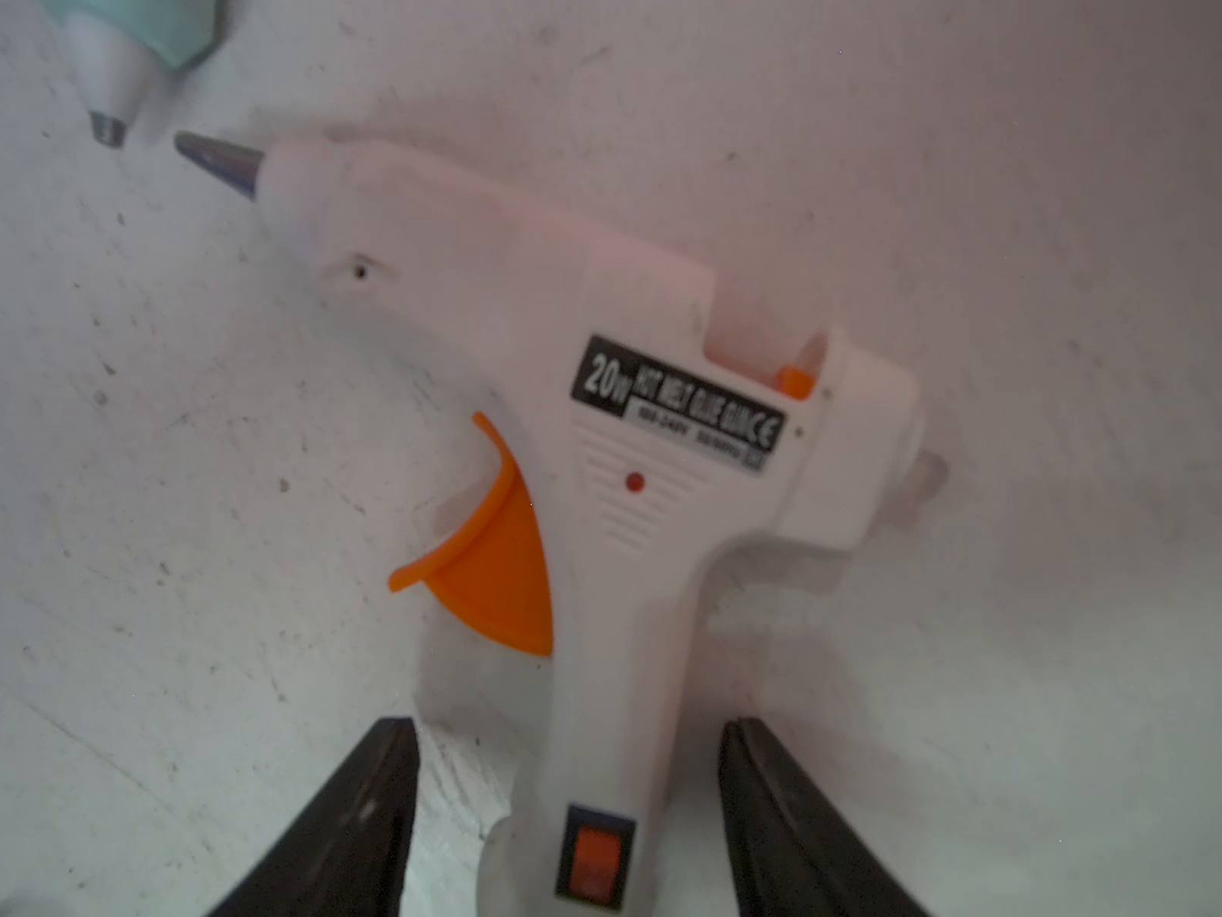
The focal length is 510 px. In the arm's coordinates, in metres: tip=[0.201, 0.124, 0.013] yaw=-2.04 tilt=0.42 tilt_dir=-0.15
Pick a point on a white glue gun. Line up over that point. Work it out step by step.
White glue gun: at (676, 460)
Spot straight below the gripper: (581, 750)
Offset right in the image: about 0.015 m
Offset up in the image: about 0.052 m
Image right, in the arm's axes = (cos(yaw), sin(yaw)) = (cos(-2.04), sin(-2.04)) = (-0.452, -0.892)
Image up, in the arm's axes = (-sin(yaw), cos(yaw)) = (0.892, -0.452)
Move = offset right * image right + offset up * image up = 0.015 * (-0.452, -0.892) + 0.052 * (0.892, -0.452) = (0.040, -0.037) m
Goal = tip + move = (0.201, 0.124) + (0.040, -0.037) = (0.241, 0.087) m
Distance to move = sqrt(0.040^2 + (-0.037)^2) = 0.054 m
Lined up already (within 0.02 m)? 0.054 >= 0.02, so no
